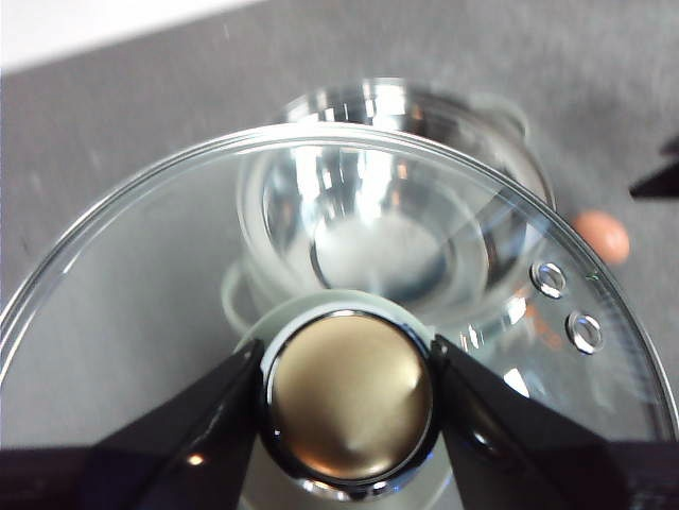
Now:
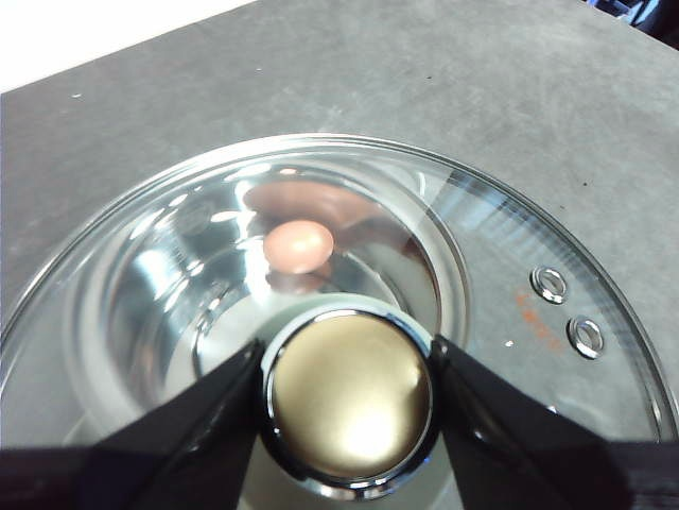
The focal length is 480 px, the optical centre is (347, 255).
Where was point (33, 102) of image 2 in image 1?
[192, 37]
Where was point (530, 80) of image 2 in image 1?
[645, 56]
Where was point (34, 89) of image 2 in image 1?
[193, 26]
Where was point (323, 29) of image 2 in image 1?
out of view
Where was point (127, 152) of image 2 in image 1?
[266, 87]
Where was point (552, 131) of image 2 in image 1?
[659, 107]
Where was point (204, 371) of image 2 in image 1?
[320, 263]
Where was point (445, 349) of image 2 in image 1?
on the gripper
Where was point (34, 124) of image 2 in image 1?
[192, 56]
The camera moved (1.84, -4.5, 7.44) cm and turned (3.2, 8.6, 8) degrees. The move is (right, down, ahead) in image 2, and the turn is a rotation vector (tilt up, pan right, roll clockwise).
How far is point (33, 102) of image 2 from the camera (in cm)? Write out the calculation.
Same point in image 1: (192, 37)
Lens distortion: small
With the camera's turn undone = (192, 37) rotated by (-3.2, -8.6, -8) degrees = (83, 85)
Shift in x = 83 − 33 = 50 px
Pixels from centre = 83 − 347 = -264 px
Depth = (focal length × move right − pixels from centre × move ahead) ÷ shift = (480 × 1.84 − (-264) × 7.44) ÷ 50 = (883.2 − (-1964.16)) ÷ 50 = 2847.36 ÷ 50 = 56.9 cm
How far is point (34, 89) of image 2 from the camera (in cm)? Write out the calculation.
Same point in image 1: (193, 26)
Lens distortion: small
With the camera's turn undone = (193, 26) rotated by (-3.2, -8.6, -8) degrees = (83, 74)
Shift in x = 83 − 34 = 49 px
Pixels from centre = 83 − 347 = -264 px
Depth = (focal length × move right − pixels from centre × move ahead) ÷ shift = (480 × 1.84 − (-264) × 7.44) ÷ 49 = (883.2 − (-1964.16)) ÷ 49 = 2847.36 ÷ 49 = 58.1 cm
